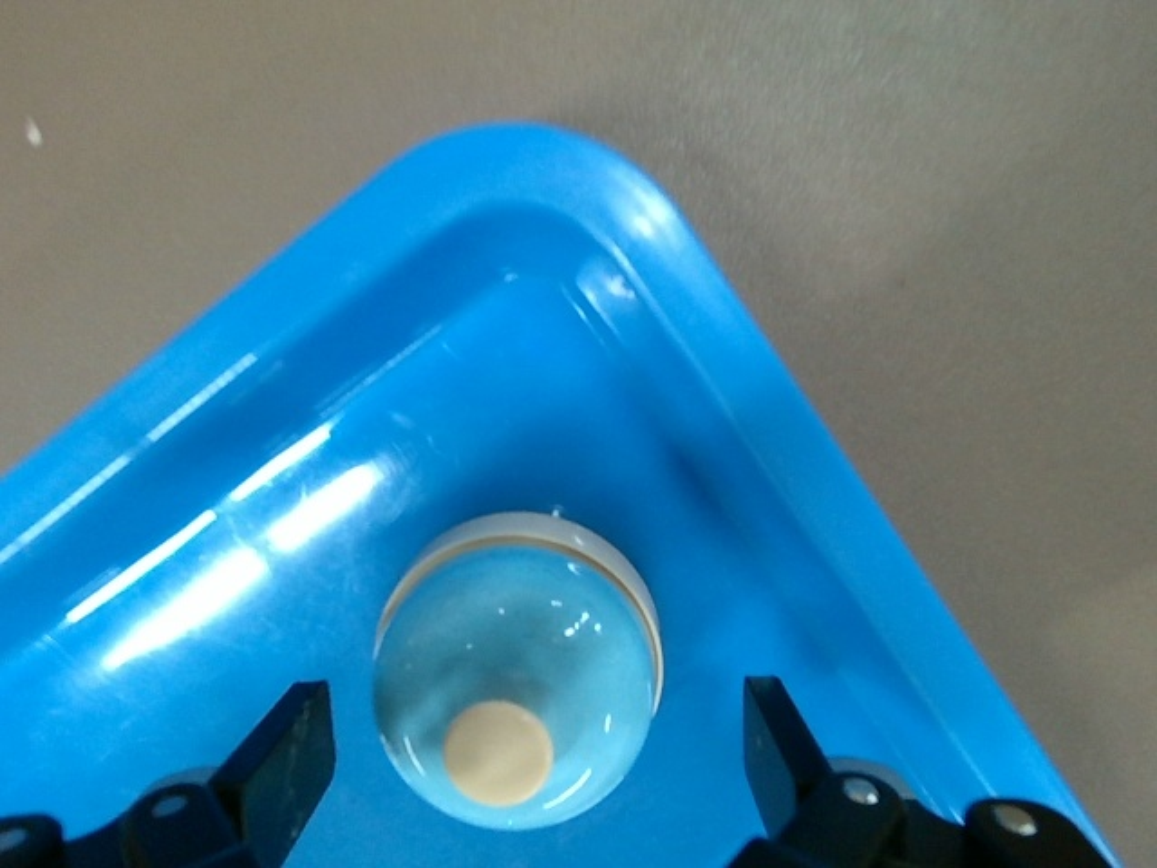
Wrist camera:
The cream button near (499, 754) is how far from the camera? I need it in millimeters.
about 125 mm
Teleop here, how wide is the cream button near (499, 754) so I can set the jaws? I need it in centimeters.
about 2.0 cm
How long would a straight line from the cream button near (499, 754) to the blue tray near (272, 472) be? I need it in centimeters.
about 8.2 cm
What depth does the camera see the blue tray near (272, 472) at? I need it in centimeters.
about 16.0 cm
